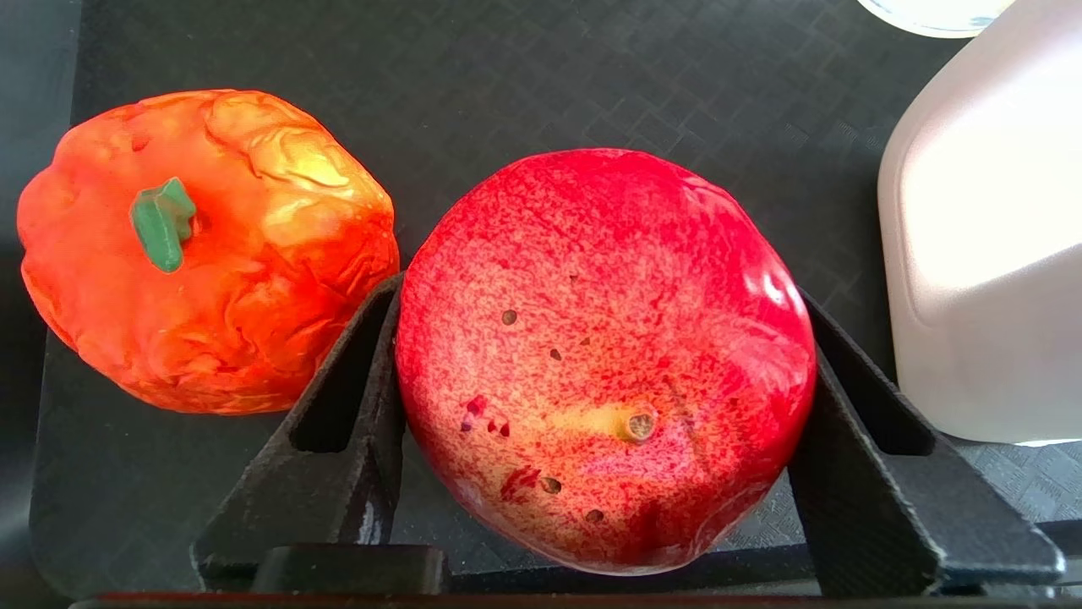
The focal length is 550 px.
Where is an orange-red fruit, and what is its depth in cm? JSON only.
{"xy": [207, 255], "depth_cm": 10.4}
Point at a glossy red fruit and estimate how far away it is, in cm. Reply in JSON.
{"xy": [604, 355], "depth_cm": 7.3}
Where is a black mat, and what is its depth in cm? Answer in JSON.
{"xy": [506, 84], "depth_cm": 17.3}
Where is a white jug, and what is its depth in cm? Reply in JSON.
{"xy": [990, 255], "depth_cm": 12.6}
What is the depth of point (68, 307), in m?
0.107
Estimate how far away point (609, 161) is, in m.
0.082
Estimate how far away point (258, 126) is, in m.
0.114
